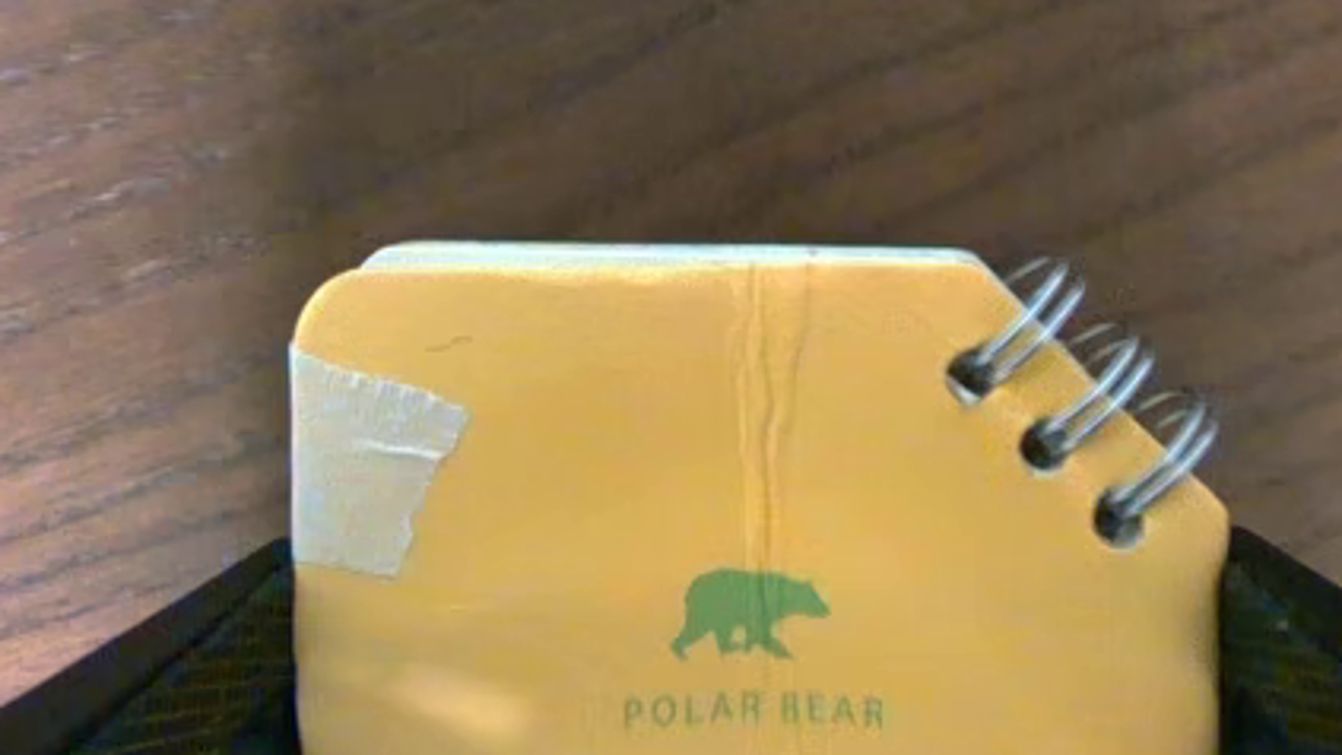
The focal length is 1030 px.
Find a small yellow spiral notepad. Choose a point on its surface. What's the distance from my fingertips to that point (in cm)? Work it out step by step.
Where the fingertips would meet: at (769, 618), depth ≈ 9.5 cm
Small yellow spiral notepad: at (705, 582), depth ≈ 8.3 cm
Ahead = object depth - fingertip depth = 8.3 - 9.5 = -1.2 cm
Right of the fingertips ≈ -0.5 cm
Down from the fingertips ≈ -0.7 cm
Distance = √(ahead² + right² + down²) = √((-1.2)² + (-0.5)² + (-0.7)²) = 1.5 cm
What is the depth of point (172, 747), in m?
0.070
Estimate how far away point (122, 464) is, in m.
0.101
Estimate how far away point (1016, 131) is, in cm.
10.4
